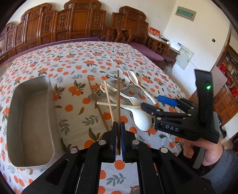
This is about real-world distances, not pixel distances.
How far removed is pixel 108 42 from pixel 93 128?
0.681 metres

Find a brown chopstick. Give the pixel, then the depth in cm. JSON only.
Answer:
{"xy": [118, 95], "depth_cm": 16.9}

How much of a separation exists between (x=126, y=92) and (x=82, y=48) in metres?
0.410

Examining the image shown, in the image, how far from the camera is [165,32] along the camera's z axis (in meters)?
1.404

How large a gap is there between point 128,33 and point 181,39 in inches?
53.20

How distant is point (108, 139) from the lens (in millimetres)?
84

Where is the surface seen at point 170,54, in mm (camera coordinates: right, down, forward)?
(939, -851, 1296)

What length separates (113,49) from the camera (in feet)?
1.703

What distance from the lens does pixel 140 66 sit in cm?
44.3

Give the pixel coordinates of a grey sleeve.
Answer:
(225, 166)

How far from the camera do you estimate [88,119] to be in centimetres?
19.7

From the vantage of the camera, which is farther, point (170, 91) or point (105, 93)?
point (170, 91)

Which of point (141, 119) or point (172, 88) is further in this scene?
point (172, 88)

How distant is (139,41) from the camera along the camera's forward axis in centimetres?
134.4

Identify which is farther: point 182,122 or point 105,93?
point 105,93

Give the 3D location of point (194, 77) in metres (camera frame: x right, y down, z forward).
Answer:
(1.404, -0.441, 1.219)

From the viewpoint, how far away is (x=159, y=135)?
21.4cm

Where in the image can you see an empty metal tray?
(34, 127)

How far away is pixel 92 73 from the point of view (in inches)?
12.15

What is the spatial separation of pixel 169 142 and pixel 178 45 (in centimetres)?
190.6
